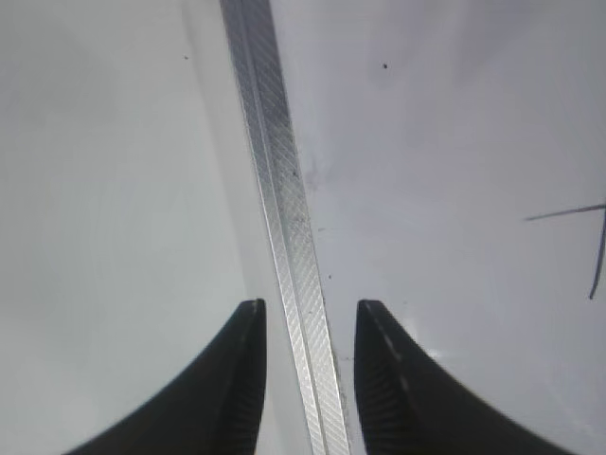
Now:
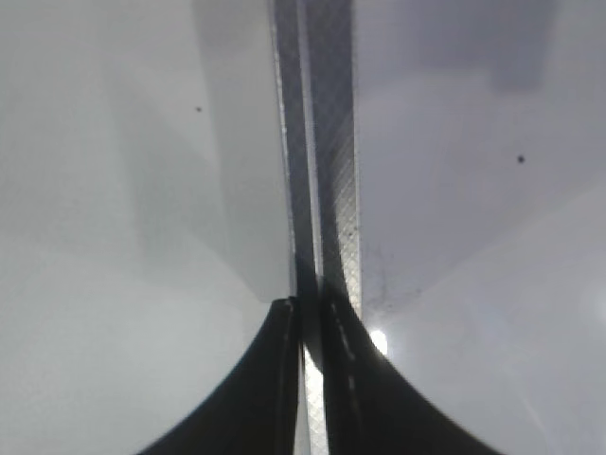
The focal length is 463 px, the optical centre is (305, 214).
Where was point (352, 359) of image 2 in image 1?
on the gripper
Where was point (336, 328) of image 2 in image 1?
on the gripper
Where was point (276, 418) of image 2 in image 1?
on the gripper
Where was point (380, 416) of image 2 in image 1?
on the gripper
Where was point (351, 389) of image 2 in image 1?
on the gripper
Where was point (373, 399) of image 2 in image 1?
on the gripper
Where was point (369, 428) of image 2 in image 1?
on the gripper
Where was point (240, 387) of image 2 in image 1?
on the gripper
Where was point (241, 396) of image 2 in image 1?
on the gripper
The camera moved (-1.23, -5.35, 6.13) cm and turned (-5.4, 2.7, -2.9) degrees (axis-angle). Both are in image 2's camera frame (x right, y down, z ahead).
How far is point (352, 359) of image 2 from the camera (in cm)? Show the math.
In image 1: it moves with the camera, so can't triangulate
Estimated depth ≈ 8.7 cm
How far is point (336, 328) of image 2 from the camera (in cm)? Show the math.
In image 1: it moves with the camera, so can't triangulate
Estimated depth ≈ 10.0 cm
